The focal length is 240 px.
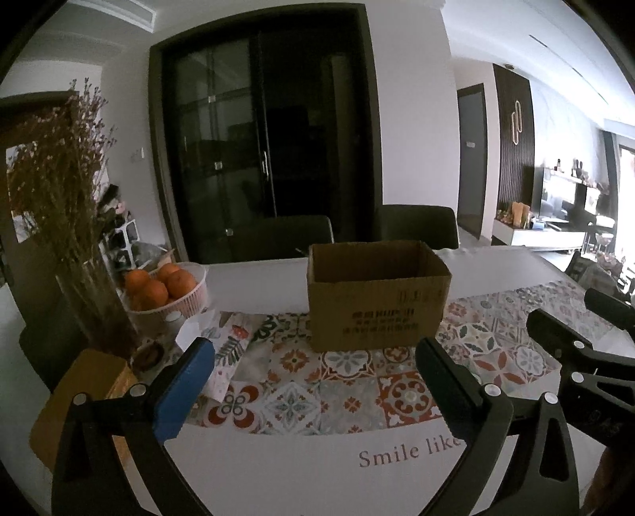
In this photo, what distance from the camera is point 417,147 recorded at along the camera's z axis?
4.418ft

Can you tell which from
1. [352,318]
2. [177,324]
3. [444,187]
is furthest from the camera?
[444,187]

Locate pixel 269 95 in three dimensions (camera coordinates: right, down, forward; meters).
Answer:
(-0.304, -1.161, 1.307)

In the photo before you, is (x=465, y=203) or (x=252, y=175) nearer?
(x=252, y=175)

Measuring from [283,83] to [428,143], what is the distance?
3.453ft

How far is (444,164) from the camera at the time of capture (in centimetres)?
139.2

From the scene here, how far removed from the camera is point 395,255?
0.482m

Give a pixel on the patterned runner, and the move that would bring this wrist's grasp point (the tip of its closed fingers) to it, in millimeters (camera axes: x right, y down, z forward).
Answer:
(349, 393), offset (53, 157, 212)

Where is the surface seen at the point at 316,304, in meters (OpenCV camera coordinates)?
(0.002, 0.053, 0.373)

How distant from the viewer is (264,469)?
0.234 m

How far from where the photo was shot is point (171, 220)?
1.565m

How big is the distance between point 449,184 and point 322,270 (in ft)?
4.806

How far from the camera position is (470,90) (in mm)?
2101

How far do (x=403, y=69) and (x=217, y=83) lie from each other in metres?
1.240

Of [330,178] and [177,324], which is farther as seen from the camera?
[330,178]

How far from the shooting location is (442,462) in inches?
8.31

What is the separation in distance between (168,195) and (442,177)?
6.416ft

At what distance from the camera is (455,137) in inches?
51.17
